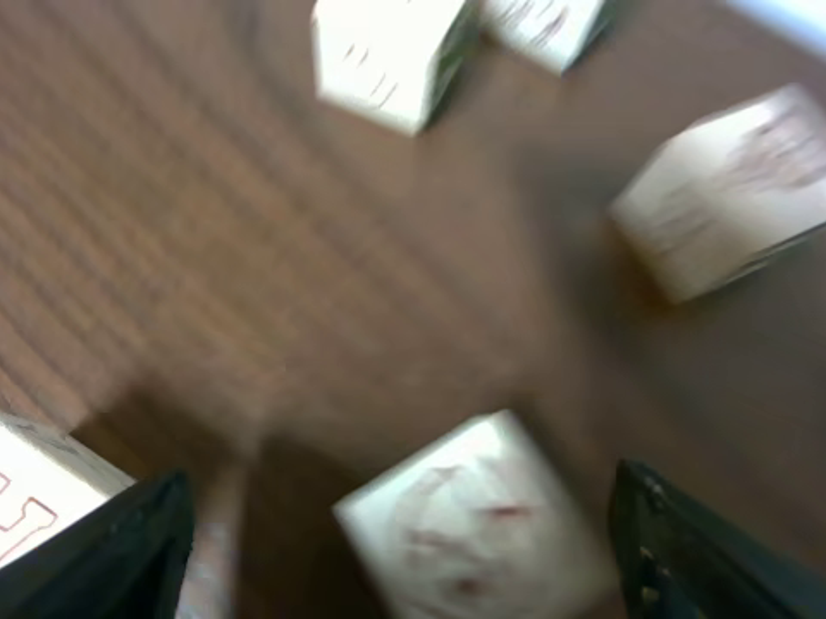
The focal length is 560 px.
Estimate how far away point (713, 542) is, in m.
0.066
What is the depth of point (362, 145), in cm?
14.7
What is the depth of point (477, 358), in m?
0.128
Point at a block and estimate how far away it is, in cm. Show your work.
Location: (761, 172)
Edges: (702, 121), (778, 250)
Size in pixels = sqrt((778 - 702)**2 + (250 - 121)**2) = 150 px
True size ~ 3.1 cm
Distance from the camera = focal length * true size / size in pixels = 560 * 3.1 / 150 = 11.6 cm
